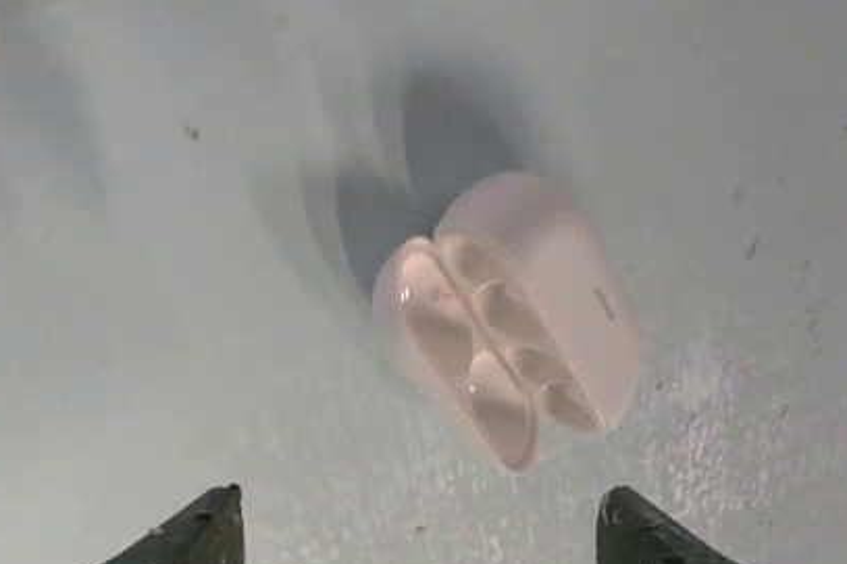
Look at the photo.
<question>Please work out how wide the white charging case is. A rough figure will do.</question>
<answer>5 centimetres.</answer>
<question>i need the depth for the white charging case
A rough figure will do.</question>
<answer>19 centimetres.</answer>
